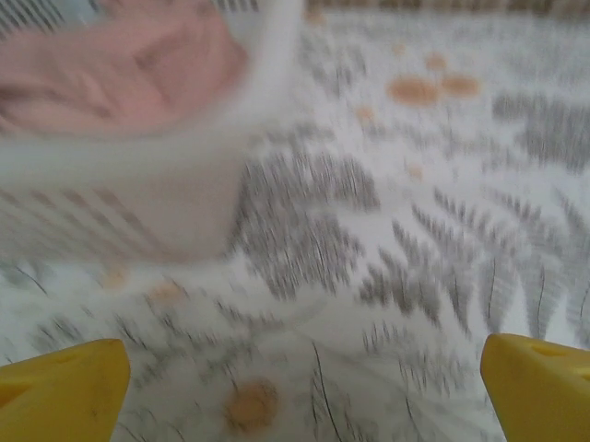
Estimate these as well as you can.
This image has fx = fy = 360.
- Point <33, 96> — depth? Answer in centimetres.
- 17.1 cm
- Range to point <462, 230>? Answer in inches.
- 7.7 in
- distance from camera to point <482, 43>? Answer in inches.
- 13.2 in
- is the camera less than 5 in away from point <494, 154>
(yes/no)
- no
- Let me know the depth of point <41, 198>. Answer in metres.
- 0.104 m
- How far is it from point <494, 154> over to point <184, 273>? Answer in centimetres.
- 20.7 cm
